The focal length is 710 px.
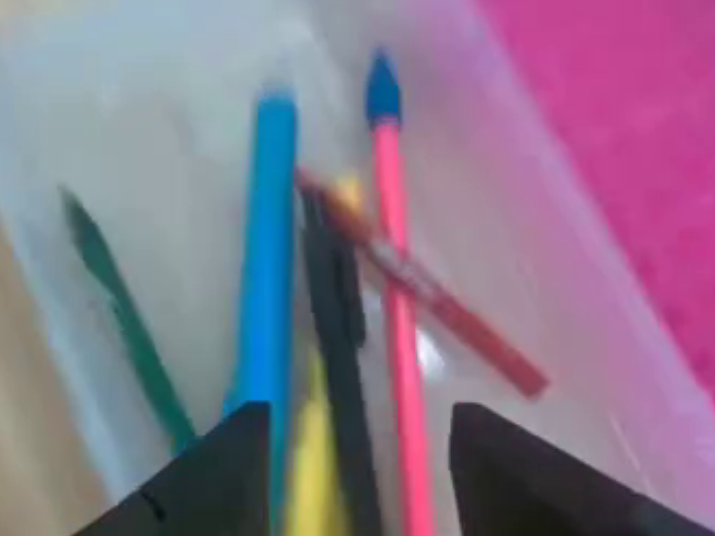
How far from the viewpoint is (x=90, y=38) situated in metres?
0.218

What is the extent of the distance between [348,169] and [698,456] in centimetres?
12.0

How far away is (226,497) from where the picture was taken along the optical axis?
0.071m

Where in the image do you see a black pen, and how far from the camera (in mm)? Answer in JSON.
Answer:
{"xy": [340, 392], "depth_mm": 188}

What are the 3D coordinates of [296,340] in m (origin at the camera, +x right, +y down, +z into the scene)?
(-0.017, 0.020, 0.192)

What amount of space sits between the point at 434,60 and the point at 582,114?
0.053 metres

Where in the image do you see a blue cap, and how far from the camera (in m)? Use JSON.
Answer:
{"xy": [383, 90], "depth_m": 0.211}

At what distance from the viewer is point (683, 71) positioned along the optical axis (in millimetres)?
239

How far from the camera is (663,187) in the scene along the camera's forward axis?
0.749 ft

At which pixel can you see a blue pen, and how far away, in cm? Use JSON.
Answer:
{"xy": [263, 239], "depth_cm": 19.4}

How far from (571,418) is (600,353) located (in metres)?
0.020

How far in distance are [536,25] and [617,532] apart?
201 millimetres

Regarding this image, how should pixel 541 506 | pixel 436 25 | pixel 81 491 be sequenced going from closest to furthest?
pixel 541 506
pixel 81 491
pixel 436 25

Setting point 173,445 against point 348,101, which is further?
point 348,101

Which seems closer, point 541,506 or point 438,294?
point 541,506

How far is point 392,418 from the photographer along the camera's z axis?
19.7 cm

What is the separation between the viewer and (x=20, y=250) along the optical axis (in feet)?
0.649

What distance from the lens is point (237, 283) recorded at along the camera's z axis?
0.664 feet

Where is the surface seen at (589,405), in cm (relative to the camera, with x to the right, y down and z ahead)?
(6.4, 3.9, 20.3)

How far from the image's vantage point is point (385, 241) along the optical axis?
0.201 metres
